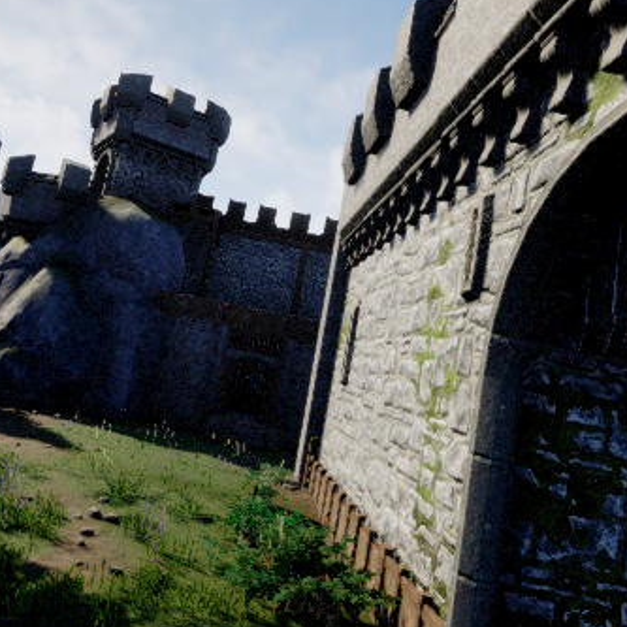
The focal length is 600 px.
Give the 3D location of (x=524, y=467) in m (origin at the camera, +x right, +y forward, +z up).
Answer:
(2.42, 7.86, -1.78)

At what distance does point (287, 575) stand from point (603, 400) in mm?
4918

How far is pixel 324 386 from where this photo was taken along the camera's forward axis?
2016 centimetres

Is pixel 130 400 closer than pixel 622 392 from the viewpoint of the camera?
No

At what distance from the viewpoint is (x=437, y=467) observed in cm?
942

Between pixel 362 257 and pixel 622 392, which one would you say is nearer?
pixel 622 392

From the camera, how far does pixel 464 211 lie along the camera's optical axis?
10194 millimetres

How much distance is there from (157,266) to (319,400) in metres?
12.1

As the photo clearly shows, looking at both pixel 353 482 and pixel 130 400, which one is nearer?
pixel 353 482

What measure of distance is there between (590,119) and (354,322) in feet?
36.4

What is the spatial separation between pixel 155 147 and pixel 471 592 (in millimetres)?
28965

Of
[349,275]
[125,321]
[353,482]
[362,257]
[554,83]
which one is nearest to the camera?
[554,83]

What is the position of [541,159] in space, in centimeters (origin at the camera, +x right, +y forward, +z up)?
(272, 777, 193)

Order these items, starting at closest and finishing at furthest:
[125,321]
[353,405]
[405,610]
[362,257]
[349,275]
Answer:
[405,610] → [353,405] → [362,257] → [349,275] → [125,321]

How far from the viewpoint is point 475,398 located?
7898 millimetres

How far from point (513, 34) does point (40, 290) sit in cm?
2220

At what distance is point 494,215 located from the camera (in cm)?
893

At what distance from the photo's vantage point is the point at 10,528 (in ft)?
33.7

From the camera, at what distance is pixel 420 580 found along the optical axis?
933 cm

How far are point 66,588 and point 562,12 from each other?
32.0 feet

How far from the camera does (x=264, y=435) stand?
2553 cm

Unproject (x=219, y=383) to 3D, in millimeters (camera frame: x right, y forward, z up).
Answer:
(-4441, 27514, -3079)

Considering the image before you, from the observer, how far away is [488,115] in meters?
9.02
